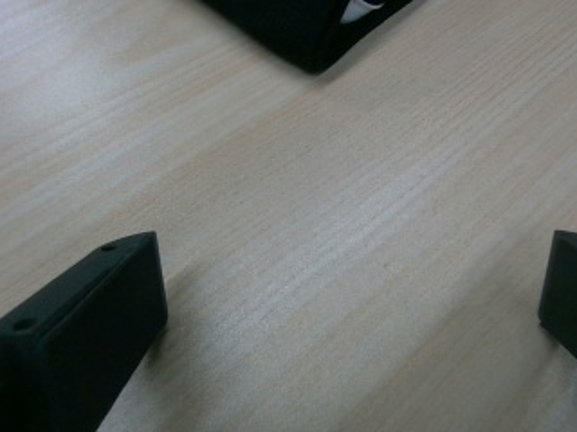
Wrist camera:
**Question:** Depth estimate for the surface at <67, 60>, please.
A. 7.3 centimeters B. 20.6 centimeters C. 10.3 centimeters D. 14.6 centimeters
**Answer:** D

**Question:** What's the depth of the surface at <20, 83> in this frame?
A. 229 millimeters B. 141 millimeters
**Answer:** B

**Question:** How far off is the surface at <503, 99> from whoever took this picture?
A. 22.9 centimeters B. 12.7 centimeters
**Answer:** B

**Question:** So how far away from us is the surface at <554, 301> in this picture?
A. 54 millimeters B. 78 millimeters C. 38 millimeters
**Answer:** B

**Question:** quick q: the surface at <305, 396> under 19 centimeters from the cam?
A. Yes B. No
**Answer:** A

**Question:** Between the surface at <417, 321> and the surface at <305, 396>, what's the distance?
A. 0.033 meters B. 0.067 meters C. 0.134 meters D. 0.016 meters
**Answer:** A

